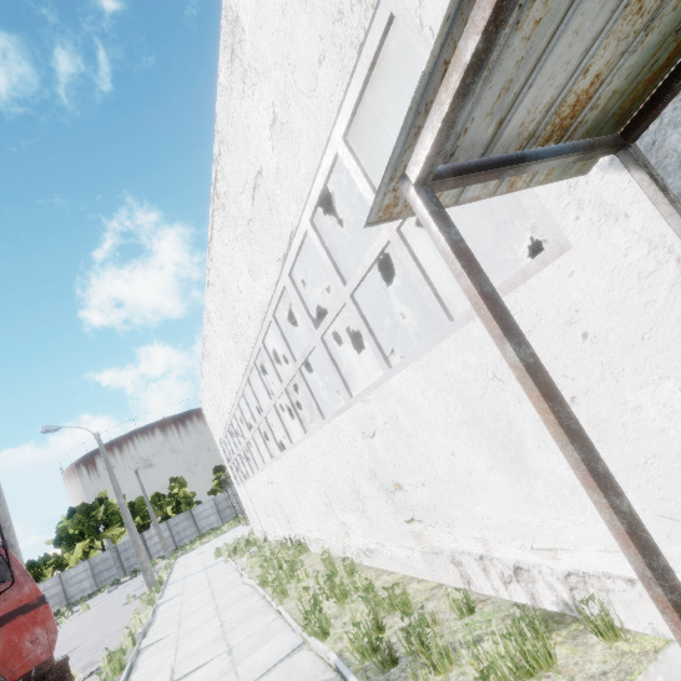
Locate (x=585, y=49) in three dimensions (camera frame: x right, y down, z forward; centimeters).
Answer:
(86, -102, 151)

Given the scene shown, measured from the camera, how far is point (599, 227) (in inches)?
97.2

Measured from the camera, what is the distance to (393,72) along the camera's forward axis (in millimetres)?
6567

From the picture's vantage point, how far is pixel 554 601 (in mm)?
3675

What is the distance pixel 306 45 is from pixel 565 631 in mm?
6035

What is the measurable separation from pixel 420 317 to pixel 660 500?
22655mm

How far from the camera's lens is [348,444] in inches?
256

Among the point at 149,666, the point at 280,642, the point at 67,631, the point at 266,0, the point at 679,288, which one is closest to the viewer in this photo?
the point at 679,288

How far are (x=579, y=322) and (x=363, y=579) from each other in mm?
5557

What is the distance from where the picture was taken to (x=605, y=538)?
3034 millimetres

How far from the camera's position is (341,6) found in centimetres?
368

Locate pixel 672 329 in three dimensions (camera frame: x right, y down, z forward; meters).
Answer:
(1.84, -0.05, 2.31)

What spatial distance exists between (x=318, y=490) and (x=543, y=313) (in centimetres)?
699

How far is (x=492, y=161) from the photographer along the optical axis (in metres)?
1.69

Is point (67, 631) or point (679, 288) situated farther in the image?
point (67, 631)

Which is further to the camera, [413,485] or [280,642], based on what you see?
[280,642]

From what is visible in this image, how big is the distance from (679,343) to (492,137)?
5.45 ft

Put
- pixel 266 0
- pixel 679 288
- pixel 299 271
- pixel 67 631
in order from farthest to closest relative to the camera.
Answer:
1. pixel 67 631
2. pixel 299 271
3. pixel 266 0
4. pixel 679 288

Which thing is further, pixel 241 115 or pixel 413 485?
pixel 241 115

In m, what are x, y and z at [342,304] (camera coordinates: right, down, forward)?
(0.01, -0.46, 5.33)

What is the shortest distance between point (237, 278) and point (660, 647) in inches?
322

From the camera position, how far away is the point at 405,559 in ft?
19.8

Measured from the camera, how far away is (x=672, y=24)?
5.49 ft
